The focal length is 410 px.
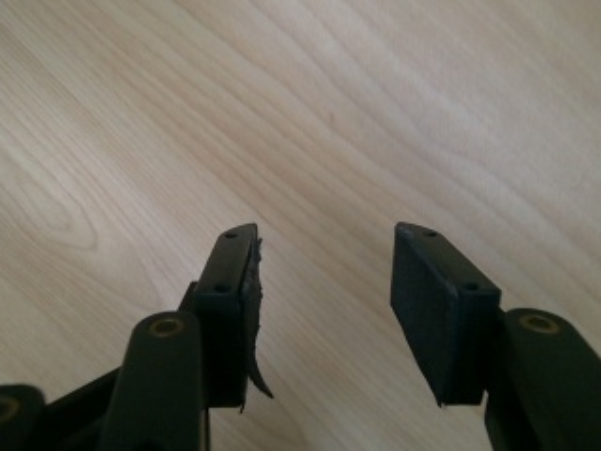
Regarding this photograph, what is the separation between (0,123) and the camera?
167 millimetres

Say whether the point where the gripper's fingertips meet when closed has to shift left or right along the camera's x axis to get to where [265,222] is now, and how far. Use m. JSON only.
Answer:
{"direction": "left", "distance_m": 0.020}

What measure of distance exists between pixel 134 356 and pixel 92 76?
14.6 centimetres

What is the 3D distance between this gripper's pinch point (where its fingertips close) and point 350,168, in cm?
5.7

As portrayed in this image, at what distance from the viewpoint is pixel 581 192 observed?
0.157 meters

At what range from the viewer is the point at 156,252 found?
163mm

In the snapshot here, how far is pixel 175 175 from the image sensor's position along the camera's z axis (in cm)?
16.3

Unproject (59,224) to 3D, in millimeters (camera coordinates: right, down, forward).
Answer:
(-99, 0, 165)

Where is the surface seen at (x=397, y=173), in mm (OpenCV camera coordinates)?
(38, -20, 159)

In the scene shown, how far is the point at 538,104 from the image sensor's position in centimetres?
15.7

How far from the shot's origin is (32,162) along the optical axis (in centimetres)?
16.6

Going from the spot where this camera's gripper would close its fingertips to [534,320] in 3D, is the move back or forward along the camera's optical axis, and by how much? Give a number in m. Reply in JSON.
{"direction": "back", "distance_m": 0.043}

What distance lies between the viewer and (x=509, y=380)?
0.206ft

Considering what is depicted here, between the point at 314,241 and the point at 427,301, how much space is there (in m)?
0.083

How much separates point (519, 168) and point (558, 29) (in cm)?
5.6

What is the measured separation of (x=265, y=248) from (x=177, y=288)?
0.128ft

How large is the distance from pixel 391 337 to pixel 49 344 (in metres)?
0.139

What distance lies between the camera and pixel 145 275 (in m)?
0.164

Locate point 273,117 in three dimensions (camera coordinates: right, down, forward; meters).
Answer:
(-0.011, -0.043, 0.162)

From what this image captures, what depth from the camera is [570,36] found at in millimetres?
157

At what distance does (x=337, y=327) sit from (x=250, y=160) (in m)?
0.074

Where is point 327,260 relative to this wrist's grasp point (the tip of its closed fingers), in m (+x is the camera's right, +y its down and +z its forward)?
(0.004, 0.007, 0.048)
